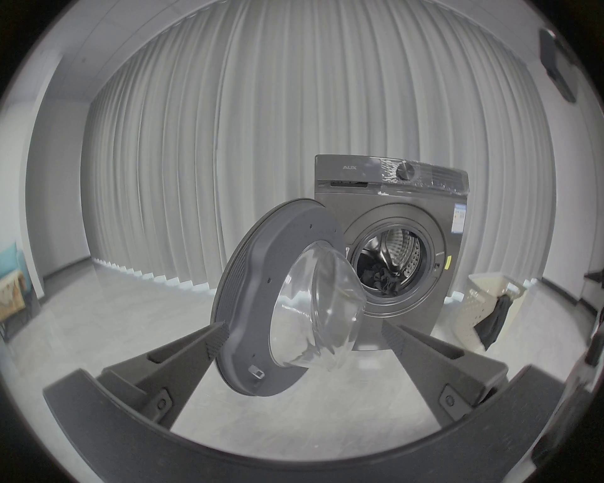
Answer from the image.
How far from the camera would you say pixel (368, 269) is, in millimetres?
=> 825 mm
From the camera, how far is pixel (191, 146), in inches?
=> 35.8 in
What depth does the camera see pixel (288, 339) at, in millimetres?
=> 246 mm
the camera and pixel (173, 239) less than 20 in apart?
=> No
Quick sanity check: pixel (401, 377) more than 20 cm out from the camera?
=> Yes
